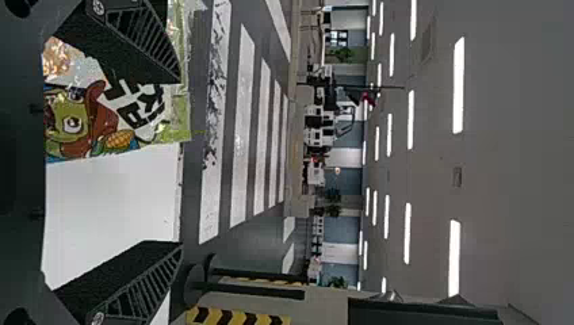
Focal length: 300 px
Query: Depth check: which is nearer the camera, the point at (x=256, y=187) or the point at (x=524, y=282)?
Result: point at (x=524, y=282)
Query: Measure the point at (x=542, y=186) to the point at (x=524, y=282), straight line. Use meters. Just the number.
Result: 0.83
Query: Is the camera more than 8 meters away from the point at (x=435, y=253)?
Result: No.
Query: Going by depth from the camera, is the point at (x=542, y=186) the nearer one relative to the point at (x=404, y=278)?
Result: Yes.
